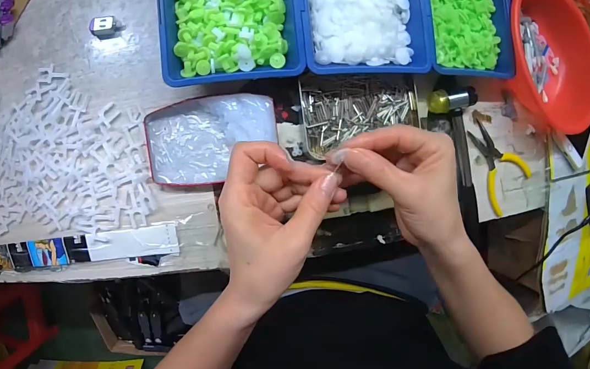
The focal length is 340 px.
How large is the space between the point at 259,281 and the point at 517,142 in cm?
36.9

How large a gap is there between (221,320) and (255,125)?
0.559 ft

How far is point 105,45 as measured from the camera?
0.287 metres

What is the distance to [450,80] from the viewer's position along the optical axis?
13.56 inches

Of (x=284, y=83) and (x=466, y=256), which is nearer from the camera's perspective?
(x=466, y=256)

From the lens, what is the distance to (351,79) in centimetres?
31.5

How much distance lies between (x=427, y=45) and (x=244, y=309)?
0.922 ft

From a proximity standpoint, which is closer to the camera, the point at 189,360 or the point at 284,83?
the point at 189,360

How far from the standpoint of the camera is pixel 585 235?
15.77 inches

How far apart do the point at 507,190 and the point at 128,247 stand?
455 mm

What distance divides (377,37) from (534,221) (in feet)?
1.434

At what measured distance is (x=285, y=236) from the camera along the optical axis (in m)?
0.218

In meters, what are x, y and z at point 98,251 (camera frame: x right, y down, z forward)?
(-0.202, 0.069, 0.303)

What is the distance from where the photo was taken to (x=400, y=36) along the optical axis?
29.4 centimetres

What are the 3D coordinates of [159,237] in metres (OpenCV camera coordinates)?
(-0.133, 0.053, 0.313)

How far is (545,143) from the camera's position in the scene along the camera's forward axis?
1.217ft

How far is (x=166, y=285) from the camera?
601 mm

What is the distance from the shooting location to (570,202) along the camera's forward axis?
0.386 meters

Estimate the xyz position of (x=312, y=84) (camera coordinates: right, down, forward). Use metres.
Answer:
(0.018, -0.094, 0.310)

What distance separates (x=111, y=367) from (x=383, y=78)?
1.248m
